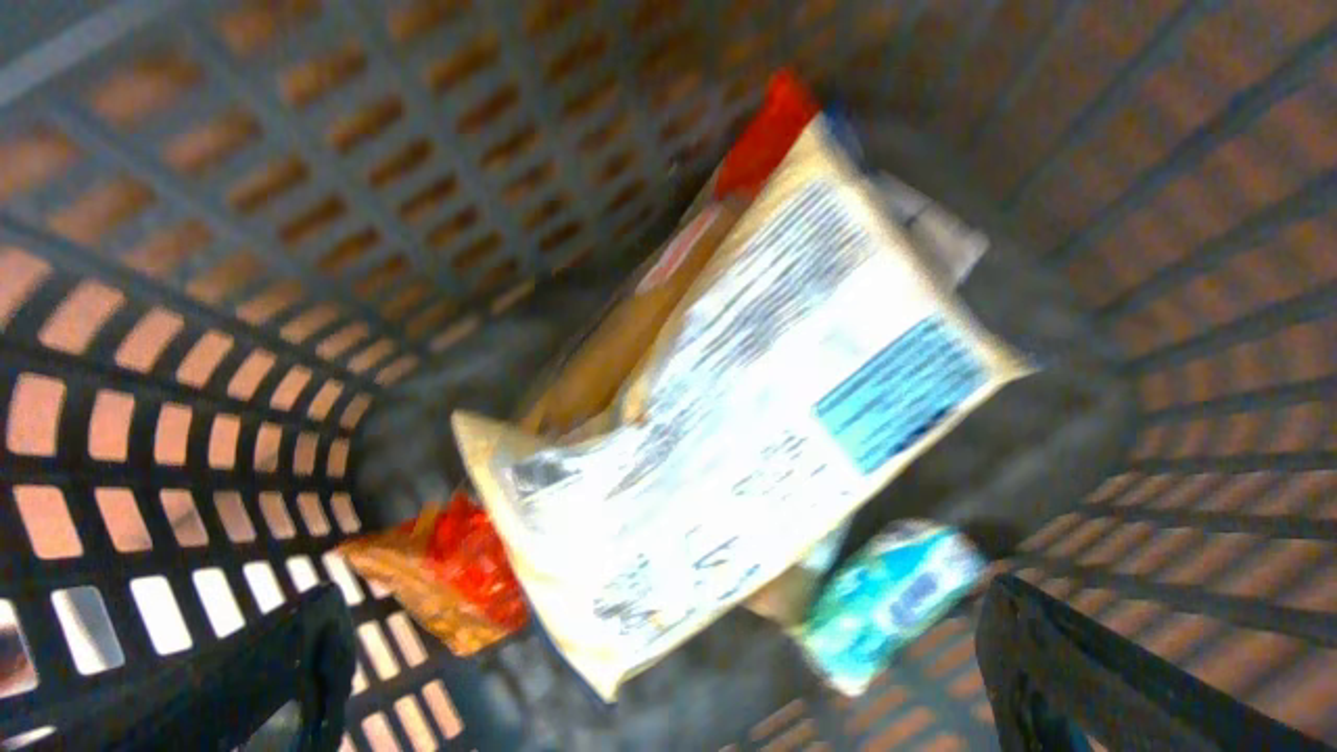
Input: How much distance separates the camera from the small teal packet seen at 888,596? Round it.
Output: About 27 cm from the camera.
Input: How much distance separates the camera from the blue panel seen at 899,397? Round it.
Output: About 24 cm from the camera.
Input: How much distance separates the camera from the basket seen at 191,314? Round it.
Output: About 23 cm from the camera.
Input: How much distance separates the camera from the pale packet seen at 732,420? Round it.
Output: About 25 cm from the camera.
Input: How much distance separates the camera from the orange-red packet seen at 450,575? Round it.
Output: About 28 cm from the camera.
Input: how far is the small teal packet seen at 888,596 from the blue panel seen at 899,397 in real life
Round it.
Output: It's about 8 cm.
